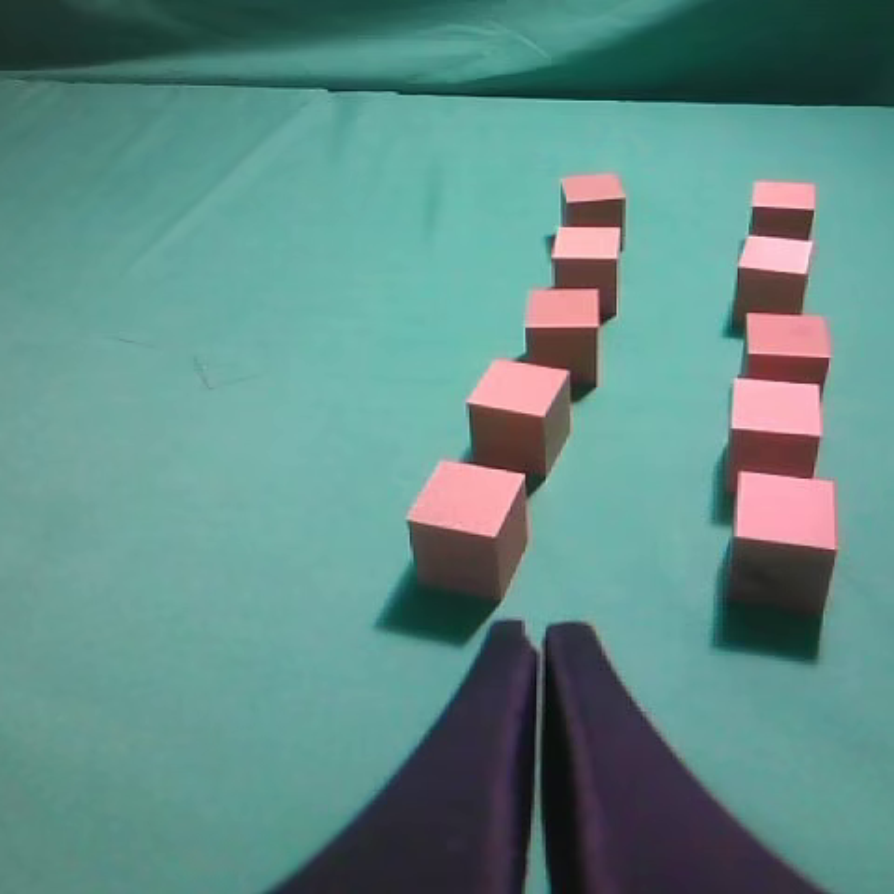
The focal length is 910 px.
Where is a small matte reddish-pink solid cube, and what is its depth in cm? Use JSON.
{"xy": [786, 345], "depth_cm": 35.9}
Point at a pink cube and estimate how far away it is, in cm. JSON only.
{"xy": [518, 405], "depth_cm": 33.1}
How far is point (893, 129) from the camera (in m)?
0.588
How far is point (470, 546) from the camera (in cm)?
28.2
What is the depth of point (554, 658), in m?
0.103
